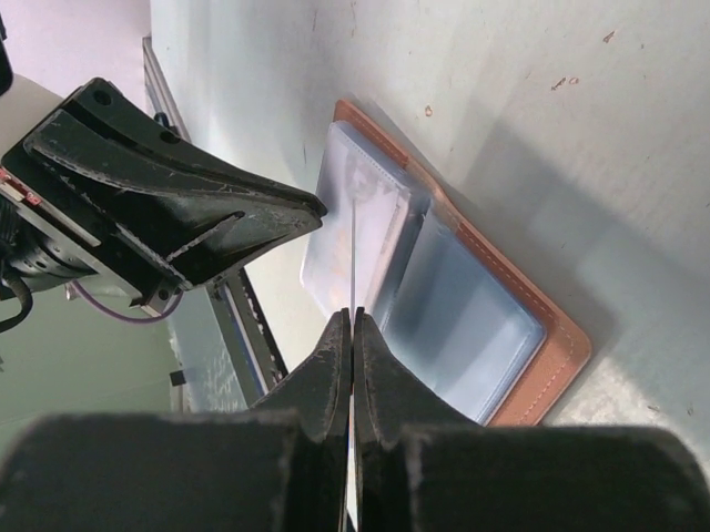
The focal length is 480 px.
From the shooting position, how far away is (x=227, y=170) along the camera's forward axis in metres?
0.223

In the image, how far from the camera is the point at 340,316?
138mm

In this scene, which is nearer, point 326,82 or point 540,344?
point 540,344

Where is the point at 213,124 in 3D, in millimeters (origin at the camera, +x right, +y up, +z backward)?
(-131, 131, -443)

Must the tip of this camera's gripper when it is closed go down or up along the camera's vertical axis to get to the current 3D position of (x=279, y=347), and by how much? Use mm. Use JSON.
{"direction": "down", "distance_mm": 48}

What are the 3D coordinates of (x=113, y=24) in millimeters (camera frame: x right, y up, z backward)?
(-345, 345, -679)

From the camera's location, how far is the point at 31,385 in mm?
1583

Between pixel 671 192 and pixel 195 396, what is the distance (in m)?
0.831

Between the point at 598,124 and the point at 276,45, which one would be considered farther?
the point at 276,45

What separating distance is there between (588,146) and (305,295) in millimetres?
217

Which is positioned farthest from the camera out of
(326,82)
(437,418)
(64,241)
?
(326,82)

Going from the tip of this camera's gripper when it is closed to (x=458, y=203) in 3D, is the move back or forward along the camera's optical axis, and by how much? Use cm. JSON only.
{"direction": "forward", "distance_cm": 2.2}

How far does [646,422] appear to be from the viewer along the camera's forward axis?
0.399 ft

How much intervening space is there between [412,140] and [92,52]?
0.698 m

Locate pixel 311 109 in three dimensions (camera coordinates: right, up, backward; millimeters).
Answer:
(-24, 86, -262)

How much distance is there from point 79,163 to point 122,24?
24.08 inches

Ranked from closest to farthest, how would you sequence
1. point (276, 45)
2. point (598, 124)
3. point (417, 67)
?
point (598, 124)
point (417, 67)
point (276, 45)

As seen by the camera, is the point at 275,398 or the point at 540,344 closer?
the point at 275,398

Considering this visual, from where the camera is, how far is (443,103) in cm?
17.0

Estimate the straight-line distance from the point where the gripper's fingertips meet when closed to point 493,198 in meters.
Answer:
0.060

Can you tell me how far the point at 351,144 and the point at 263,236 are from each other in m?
0.065

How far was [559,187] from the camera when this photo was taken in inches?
5.25

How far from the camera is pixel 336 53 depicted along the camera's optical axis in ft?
0.752

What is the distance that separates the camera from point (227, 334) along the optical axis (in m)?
0.516

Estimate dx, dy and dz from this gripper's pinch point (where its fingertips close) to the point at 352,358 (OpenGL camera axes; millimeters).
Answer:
(0, -4, 44)

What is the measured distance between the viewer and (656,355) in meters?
0.117

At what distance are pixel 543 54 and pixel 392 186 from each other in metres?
0.071
